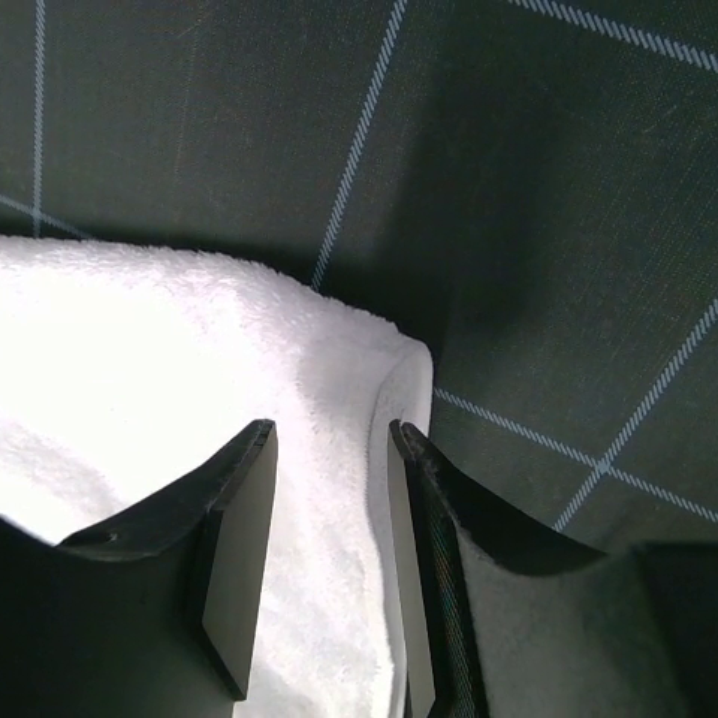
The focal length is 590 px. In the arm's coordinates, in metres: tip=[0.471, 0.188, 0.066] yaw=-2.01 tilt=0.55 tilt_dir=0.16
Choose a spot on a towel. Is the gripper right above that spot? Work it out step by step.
Towel: at (47, 377)
Where the gripper would land: (354, 392)
Offset right in the picture ≈ -0.125 m
Offset up in the picture ≈ -0.021 m (measured in the arm's xy plane; from this camera angle, the point appears above the landing spot)
Picture right, in the arm's axes = (cos(yaw), sin(yaw)) = (cos(-2.01), sin(-2.01)) = (-0.425, -0.905)
Picture up, in the arm's axes = (-sin(yaw), cos(yaw)) = (0.905, -0.425)
Move = offset right × picture right + offset up × picture up = -0.125 × (-0.425, -0.905) + (-0.021) × (0.905, -0.425) = (0.034, 0.122) m
Goal = tip + move = (0.471, 0.188) + (0.034, 0.122) = (0.505, 0.310) m
Length of the move = √(0.034² + 0.122²) = 0.127 m
Lined up (within 0.02 m)? 0.127 ≥ 0.02, so no
